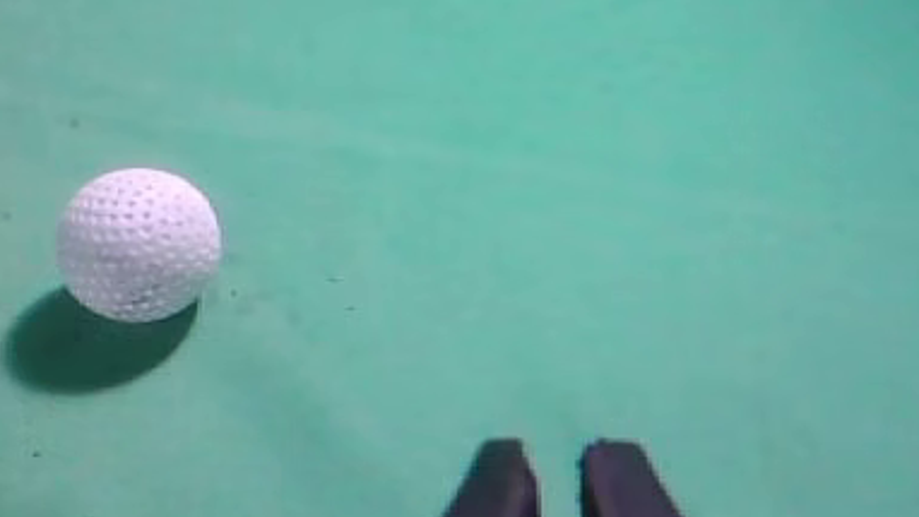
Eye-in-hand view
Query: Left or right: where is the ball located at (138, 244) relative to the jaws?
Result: Left, as far as I can tell.
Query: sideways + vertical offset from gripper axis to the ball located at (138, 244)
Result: The gripper should go 96 mm to the left and 58 mm down.
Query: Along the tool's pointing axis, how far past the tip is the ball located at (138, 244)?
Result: 157 mm along the approach axis.
